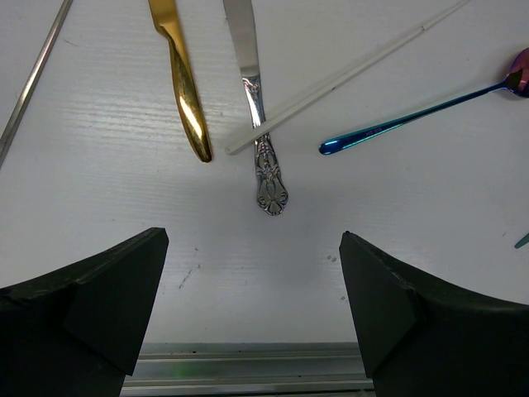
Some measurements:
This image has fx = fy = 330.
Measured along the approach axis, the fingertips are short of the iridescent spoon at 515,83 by 160 millimetres.
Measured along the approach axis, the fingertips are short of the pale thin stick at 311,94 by 149 millimetres.
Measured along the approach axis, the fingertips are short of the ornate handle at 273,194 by 93 millimetres.
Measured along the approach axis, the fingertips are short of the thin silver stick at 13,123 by 115 millimetres.
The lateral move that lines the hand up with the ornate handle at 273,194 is 12 millimetres to the right.
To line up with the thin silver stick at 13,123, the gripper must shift left.
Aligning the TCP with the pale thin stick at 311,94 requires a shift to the right.
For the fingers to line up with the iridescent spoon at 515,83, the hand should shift 209 millimetres to the right.
